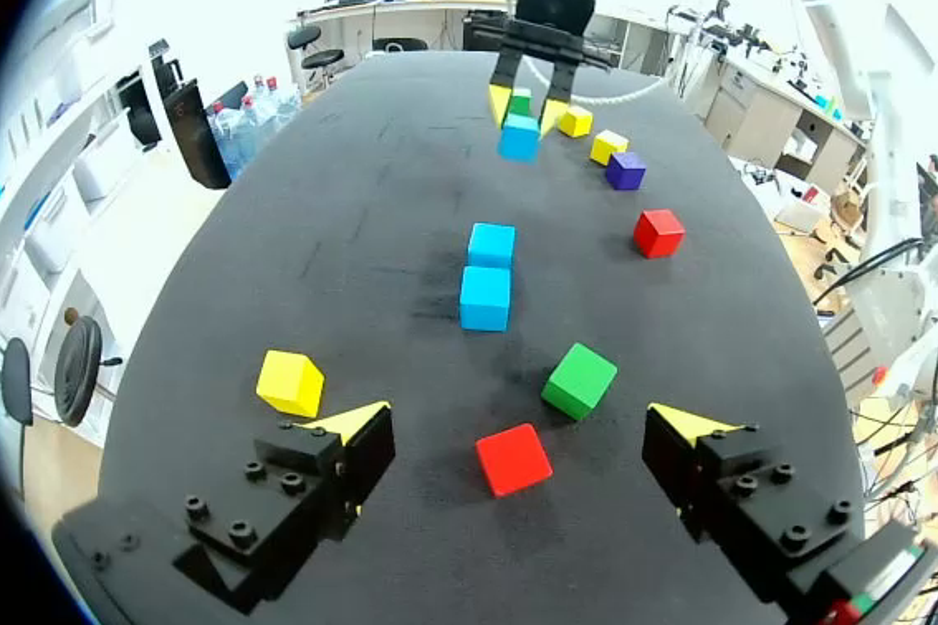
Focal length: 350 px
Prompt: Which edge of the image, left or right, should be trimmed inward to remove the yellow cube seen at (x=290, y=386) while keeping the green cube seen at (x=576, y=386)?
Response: Left

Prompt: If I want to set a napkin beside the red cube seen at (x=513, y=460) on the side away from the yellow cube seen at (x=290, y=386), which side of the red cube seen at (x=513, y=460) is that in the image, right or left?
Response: Right

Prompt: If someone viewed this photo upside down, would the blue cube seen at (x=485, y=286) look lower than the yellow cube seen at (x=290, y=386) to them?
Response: Yes

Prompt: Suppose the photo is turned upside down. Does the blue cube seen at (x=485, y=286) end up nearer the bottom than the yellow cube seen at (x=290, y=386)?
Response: Yes

